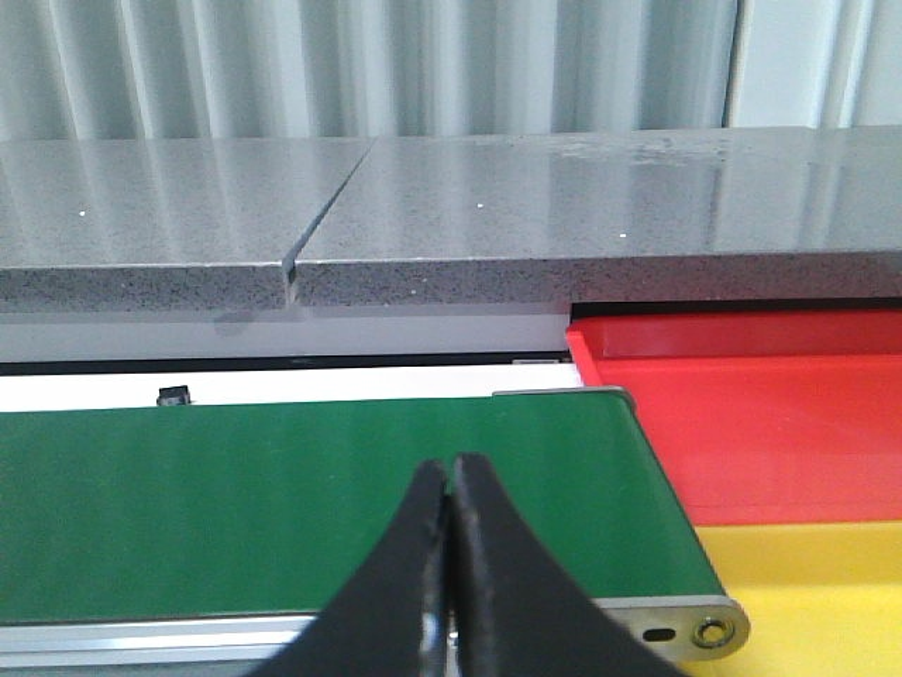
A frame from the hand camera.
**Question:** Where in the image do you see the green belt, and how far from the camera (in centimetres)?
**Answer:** <283, 494>, 31.4 centimeters

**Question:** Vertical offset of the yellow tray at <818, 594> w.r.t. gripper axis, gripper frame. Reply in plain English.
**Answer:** In tool coordinates, the vertical delta from the gripper's pointing axis to the yellow tray at <818, 594> is 17.0 centimeters down.

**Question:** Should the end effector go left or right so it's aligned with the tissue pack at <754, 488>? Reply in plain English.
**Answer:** The camera can't see the tissue pack from here.

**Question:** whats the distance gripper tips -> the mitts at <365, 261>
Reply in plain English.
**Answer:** I'd need a view that shows the mitts, and this one doesn't.

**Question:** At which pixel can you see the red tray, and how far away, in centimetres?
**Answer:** <761, 409>, 49.2 centimeters

